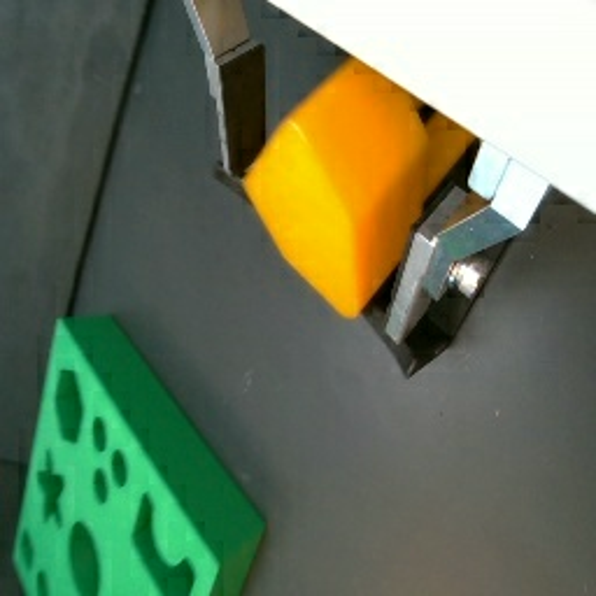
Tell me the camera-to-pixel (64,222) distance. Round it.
15 inches
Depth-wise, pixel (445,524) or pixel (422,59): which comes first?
pixel (422,59)
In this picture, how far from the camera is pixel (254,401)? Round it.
11 inches
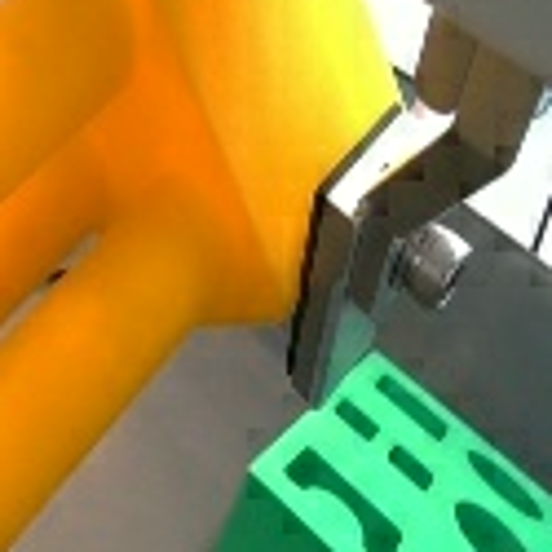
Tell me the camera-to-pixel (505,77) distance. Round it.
4 inches
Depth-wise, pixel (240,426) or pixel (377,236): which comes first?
pixel (377,236)
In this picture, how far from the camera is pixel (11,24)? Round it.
4 inches
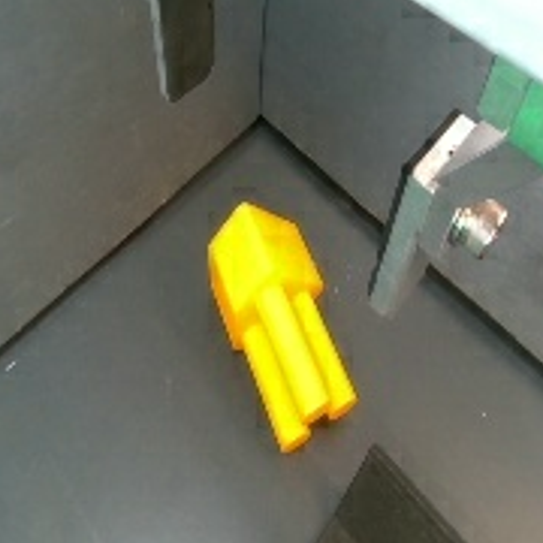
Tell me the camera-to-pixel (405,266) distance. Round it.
5 inches
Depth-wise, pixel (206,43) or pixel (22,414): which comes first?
pixel (206,43)
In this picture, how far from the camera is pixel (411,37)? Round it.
14 inches
